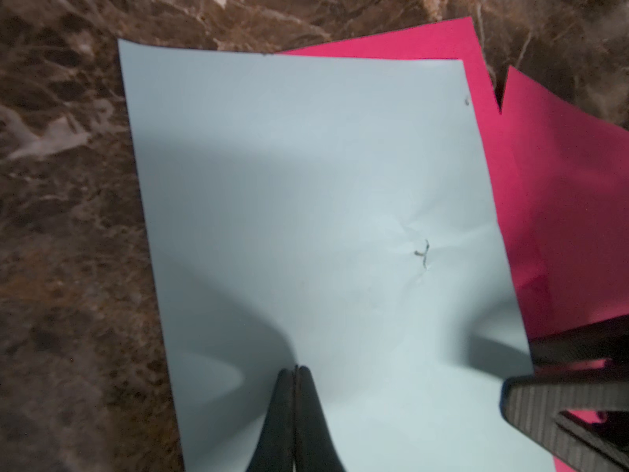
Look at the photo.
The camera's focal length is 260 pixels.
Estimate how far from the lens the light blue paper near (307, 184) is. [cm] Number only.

10.0

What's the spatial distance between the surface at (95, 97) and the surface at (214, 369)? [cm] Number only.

9.0

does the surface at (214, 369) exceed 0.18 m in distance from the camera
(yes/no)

No

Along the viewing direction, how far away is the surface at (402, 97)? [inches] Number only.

4.7

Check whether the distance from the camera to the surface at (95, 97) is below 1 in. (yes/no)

No

